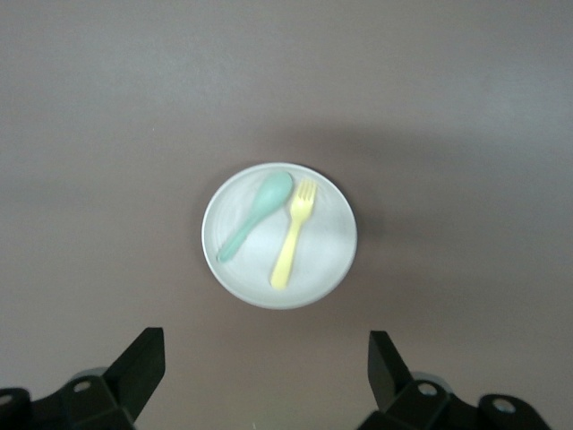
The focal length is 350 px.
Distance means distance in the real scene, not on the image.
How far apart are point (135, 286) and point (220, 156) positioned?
22.8 centimetres

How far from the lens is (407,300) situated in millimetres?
505

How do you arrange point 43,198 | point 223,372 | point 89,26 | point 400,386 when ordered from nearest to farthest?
point 400,386 → point 89,26 → point 43,198 → point 223,372

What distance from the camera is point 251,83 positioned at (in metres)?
0.417

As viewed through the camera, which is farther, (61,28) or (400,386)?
(61,28)

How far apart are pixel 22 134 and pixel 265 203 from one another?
1.044ft

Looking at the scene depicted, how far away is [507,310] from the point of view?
1.674ft

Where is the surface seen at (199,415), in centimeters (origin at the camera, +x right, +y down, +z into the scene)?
(-14.9, 32.5, 57.0)

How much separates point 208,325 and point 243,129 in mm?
291

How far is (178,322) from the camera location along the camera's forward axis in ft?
1.695

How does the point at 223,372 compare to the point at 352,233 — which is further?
the point at 223,372

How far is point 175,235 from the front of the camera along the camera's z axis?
1.559 feet

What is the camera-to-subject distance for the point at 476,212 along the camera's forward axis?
46.6cm

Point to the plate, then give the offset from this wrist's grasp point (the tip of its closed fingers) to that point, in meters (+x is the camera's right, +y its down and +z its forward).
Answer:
(278,236), offset (-0.004, -0.039, 0.308)

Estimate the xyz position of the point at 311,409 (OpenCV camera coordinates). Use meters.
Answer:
(0.036, 0.313, 0.565)

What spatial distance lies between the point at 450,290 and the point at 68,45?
0.589 m

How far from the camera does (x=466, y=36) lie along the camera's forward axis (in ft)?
1.315

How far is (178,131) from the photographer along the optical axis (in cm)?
43.4
